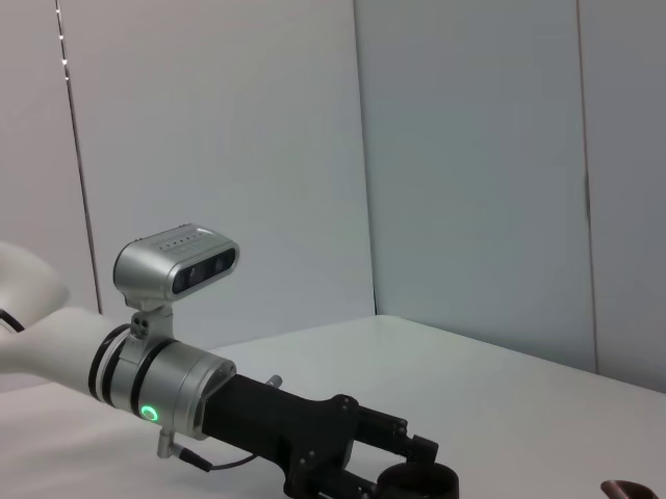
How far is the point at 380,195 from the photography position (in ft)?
3.15

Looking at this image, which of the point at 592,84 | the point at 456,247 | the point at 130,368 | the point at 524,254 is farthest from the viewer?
the point at 456,247

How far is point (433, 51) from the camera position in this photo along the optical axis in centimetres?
80.5

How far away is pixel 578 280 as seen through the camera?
679 millimetres

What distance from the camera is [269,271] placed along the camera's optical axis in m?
0.91

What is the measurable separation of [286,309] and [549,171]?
1.415 ft

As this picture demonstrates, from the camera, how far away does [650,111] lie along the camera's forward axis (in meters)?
0.57

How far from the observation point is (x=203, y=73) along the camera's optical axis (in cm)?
83.6

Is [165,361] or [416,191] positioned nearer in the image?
[165,361]

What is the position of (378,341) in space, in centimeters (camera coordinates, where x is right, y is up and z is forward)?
(5.2, -12.3, 85.5)

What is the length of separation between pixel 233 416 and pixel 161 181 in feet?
1.63

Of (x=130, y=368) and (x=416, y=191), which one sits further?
(x=416, y=191)

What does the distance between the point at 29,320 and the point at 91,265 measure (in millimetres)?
377

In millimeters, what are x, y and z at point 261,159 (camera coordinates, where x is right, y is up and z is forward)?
(-110, 129, 888)

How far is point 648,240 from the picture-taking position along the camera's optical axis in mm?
599

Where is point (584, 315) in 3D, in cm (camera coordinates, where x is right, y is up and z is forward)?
(26.2, -6.9, 68.1)

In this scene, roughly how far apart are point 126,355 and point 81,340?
0.04m

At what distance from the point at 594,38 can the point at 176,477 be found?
1.786 ft

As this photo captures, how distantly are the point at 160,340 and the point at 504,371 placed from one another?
0.40 m

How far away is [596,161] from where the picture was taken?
0.63 m

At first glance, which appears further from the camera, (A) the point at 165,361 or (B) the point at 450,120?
(B) the point at 450,120

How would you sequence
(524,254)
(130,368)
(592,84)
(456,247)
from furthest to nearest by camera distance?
(456,247), (524,254), (592,84), (130,368)

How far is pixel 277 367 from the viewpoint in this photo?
2.514 feet
